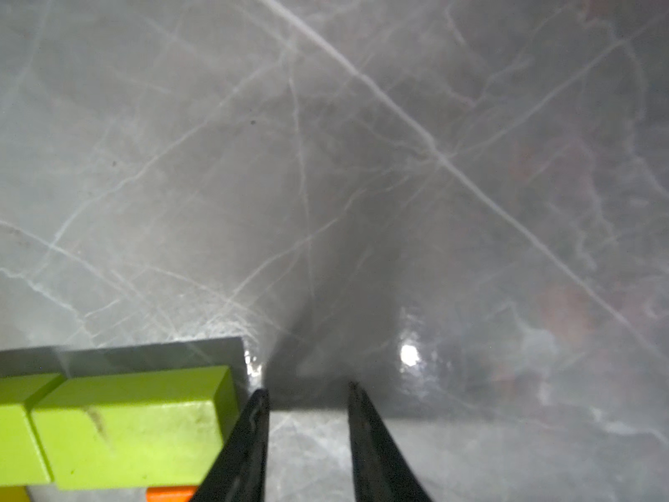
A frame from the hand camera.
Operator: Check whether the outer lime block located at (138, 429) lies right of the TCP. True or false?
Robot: false
